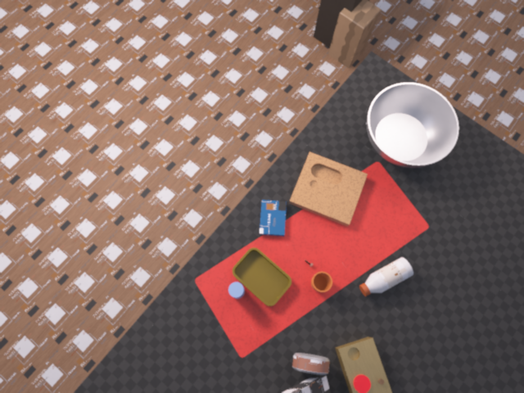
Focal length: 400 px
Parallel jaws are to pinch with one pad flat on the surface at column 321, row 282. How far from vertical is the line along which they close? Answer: 1°
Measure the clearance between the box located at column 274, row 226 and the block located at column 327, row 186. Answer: 8mm
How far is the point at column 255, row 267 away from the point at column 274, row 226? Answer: 119mm
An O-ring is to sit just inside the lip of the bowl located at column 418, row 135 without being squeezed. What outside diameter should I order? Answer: 234mm
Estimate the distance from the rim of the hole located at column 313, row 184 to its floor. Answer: 5mm
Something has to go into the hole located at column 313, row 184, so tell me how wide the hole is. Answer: 22mm
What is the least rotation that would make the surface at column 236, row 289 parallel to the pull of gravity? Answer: 90°
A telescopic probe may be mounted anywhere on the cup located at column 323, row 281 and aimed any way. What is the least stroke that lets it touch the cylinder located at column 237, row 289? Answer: 171mm
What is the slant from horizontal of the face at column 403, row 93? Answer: 69°
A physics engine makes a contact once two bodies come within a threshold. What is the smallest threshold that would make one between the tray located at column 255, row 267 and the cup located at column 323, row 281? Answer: 50mm
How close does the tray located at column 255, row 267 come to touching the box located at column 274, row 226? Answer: 40mm
